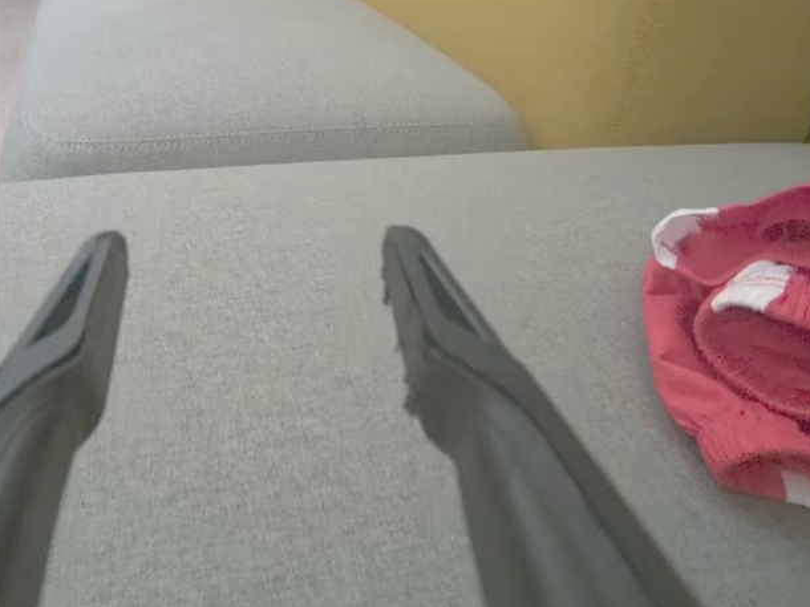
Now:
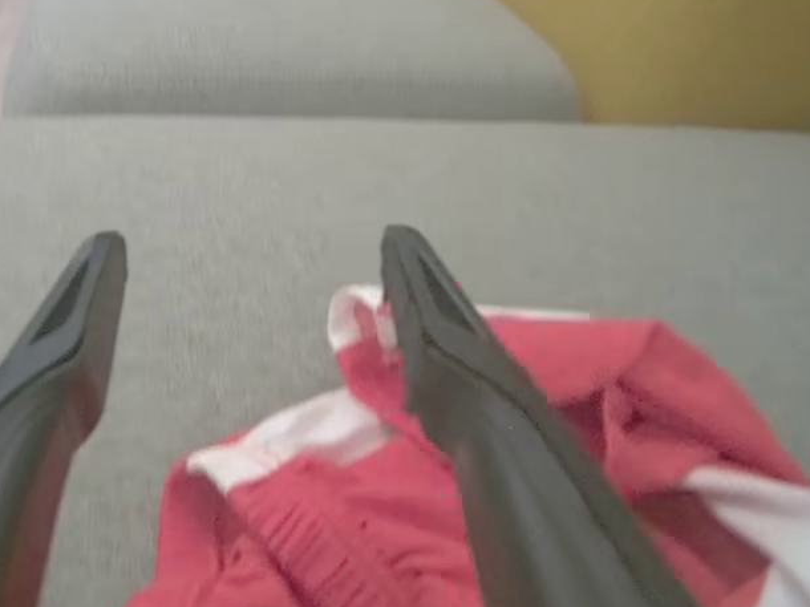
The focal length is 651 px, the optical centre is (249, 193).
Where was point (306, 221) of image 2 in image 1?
[268, 240]
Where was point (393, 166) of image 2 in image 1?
[345, 193]
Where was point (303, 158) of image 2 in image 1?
[265, 193]
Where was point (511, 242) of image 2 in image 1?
[448, 244]
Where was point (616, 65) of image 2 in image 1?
[555, 100]
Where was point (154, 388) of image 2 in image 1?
[140, 376]
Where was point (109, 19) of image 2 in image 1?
[91, 95]
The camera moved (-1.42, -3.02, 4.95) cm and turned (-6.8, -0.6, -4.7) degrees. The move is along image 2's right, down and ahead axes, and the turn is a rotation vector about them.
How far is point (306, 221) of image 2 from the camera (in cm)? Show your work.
Match in image 1: (268, 240)
Lens distortion: small
Corrected for the turn = (268, 240) rotated by (6.8, 0.6, 4.7) degrees = (274, 164)
Parallax in y = 164 - 221 = -57 px
Pixels from centre = 164 - 193 = -29 px
Depth = (focal length * move down - pixels from centre * move ahead) / parallax = (651 * (-3.02) - (-29) * 4.95) / (-57) = (-1966.02 - (-143.55)) / (-57) = -1822.47 / (-57) = 32.0 cm
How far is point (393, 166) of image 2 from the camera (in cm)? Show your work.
Match in image 1: (345, 193)
Lens distortion: small
Corrected for the turn = (345, 193) rotated by (6.8, 0.6, 4.7) degrees = (355, 124)
Parallax in y = 124 - 166 = -42 px
Pixels from centre = 124 - 193 = -69 px
Depth = (focal length * move down - pixels from centre * move ahead) / parallax = (651 * (-3.02) - (-69) * 4.95) / (-42) = (-1966.02 - (-341.55)) / (-42) = -1624.47 / (-42) = 38.7 cm
